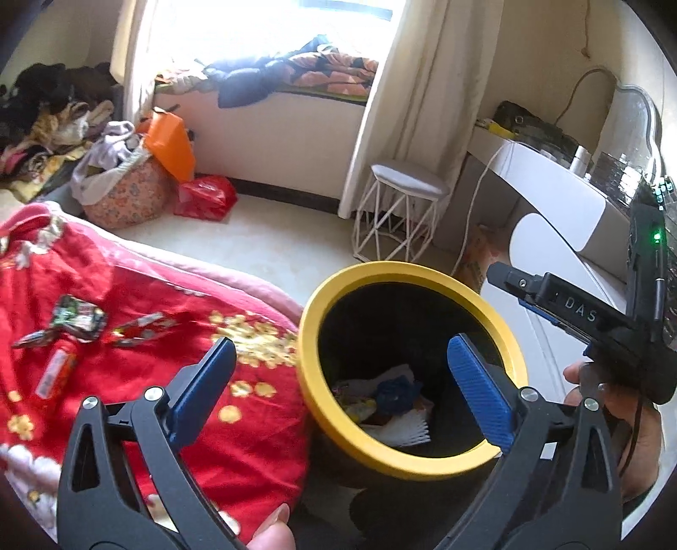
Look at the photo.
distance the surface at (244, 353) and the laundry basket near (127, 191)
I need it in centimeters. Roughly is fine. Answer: 128 centimetres
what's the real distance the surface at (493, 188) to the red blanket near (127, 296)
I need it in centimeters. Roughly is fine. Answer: 147 centimetres
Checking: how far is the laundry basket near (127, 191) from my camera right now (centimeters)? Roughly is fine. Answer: 93 centimetres
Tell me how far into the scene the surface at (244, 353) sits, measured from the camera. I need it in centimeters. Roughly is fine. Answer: 22 centimetres
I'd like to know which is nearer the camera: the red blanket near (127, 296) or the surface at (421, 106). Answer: the red blanket near (127, 296)
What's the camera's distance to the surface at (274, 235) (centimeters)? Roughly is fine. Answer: 125 centimetres
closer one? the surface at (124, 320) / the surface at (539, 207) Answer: the surface at (124, 320)
